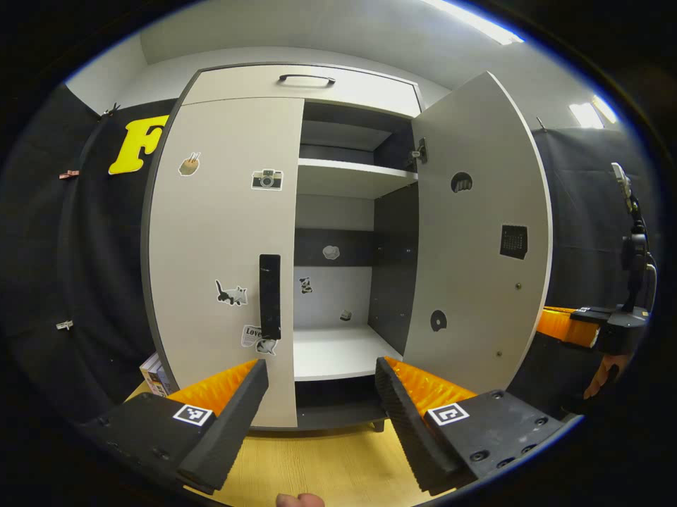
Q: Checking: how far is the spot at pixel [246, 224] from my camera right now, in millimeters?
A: about 334 millimeters
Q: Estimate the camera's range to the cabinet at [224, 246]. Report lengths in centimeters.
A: about 32.6 centimeters
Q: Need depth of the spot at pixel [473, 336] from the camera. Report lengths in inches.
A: about 10.5 inches
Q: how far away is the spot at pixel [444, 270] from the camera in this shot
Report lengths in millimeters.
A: about 350 millimeters
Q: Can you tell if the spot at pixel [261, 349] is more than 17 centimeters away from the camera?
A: yes
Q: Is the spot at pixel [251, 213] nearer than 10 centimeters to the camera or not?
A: no
